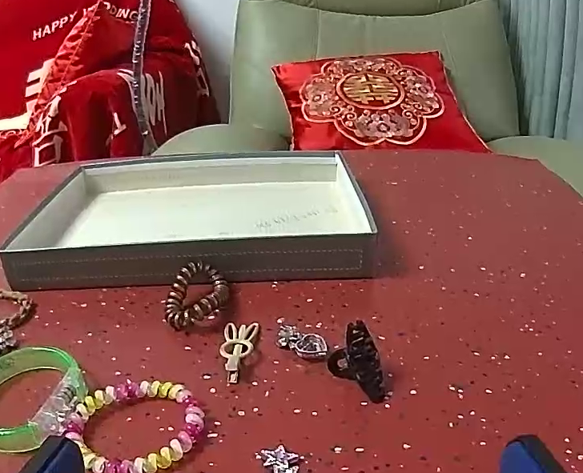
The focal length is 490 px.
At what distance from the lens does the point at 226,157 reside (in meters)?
0.531

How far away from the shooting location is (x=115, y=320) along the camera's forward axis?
0.315 metres

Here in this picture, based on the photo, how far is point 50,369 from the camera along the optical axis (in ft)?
0.878

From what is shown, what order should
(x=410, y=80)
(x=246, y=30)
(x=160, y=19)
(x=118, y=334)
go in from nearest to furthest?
(x=118, y=334) < (x=410, y=80) < (x=246, y=30) < (x=160, y=19)

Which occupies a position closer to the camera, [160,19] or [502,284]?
[502,284]

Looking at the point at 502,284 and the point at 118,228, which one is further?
the point at 118,228

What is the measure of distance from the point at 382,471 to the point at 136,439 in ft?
0.399

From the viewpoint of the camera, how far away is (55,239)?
424 millimetres

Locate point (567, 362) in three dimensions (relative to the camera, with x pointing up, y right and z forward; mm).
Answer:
(-75, 174, 268)

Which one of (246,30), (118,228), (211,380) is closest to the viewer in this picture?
(211,380)

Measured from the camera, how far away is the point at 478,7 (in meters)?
1.236

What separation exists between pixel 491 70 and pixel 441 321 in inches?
45.05

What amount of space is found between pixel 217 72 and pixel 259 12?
51.7 centimetres

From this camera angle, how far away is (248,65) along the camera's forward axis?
1.262 meters

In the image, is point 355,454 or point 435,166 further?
point 435,166

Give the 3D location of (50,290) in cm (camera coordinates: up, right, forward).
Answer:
(-3.8, -18.8, 35.0)

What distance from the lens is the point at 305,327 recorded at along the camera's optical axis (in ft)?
1.009

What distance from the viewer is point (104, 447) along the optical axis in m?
0.215

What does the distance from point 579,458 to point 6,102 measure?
1.751 metres

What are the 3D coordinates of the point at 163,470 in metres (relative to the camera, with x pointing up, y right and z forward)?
(-0.108, -0.060, 0.205)

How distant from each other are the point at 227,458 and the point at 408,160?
0.496 metres

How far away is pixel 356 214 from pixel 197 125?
1.218 meters

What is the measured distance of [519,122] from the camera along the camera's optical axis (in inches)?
51.64
